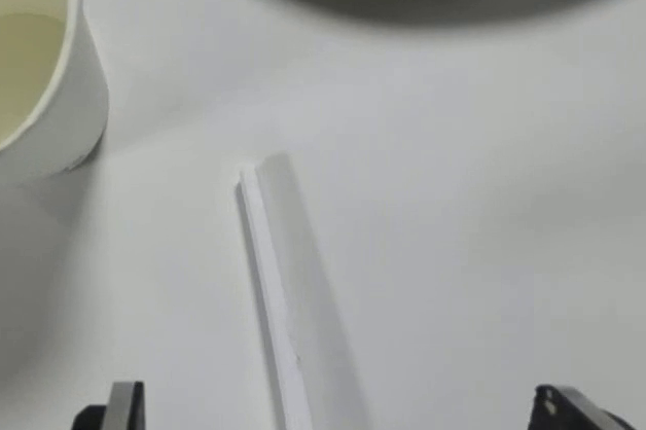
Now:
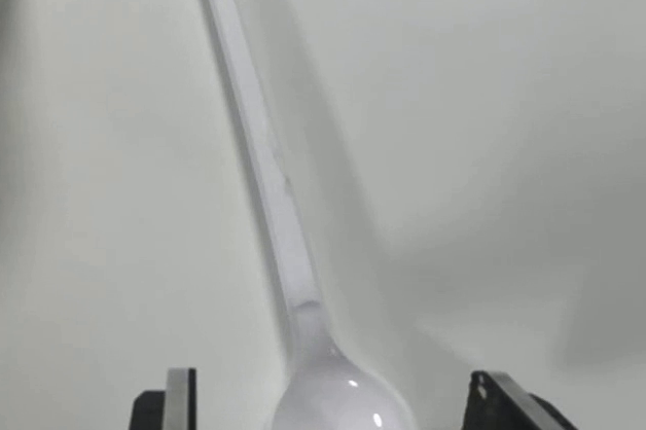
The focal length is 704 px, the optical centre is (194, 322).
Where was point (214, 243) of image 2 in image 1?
[235, 396]
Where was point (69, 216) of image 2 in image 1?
[118, 364]
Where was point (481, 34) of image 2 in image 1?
[457, 257]
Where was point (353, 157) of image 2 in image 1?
[351, 340]
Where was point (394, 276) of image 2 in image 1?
out of view
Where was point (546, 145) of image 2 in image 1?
[501, 346]
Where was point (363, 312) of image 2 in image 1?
out of view
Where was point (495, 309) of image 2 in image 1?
out of view
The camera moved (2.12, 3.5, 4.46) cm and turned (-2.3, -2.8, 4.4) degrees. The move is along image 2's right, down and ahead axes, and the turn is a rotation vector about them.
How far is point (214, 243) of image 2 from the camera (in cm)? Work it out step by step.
In image 1: (235, 396)
Lens distortion: small
Without the rotation = (235, 396) rotated by (2.3, 2.8, -4.4) degrees = (274, 363)
Disparity in y = 363 - 243 = 120 px
Pixels from centre = 363 - 322 = 41 px
Depth = (focal length * move down - pixels from centre * move ahead) / disparity = (704 * 3.5 - 41 * 4.46) / 120 = (2464 - 182.86) / 120 = 2281.14 / 120 = 19.0 cm
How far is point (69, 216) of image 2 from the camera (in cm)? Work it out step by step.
In image 1: (118, 364)
Lens distortion: small
Without the rotation = (118, 364) rotated by (2.3, 2.8, -4.4) degrees = (155, 340)
Disparity in y = 340 - 216 = 124 px
Pixels from centre = 340 - 322 = 18 px
Depth = (focal length * move down - pixels from centre * move ahead) / disparity = (704 * 3.5 - 18 * 4.46) / 124 = (2464 - 80.28) / 124 = 2383.72 / 124 = 19.2 cm
